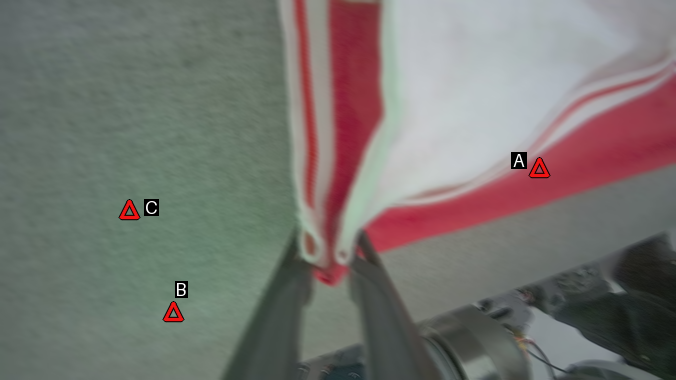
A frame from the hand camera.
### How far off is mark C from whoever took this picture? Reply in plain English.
It's about 10.1 cm away.

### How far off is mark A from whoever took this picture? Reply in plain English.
I'd say 14.5 cm.

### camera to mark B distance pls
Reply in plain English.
Roughly 12.6 cm.

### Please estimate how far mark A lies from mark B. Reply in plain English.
Looks like 20.3 cm.

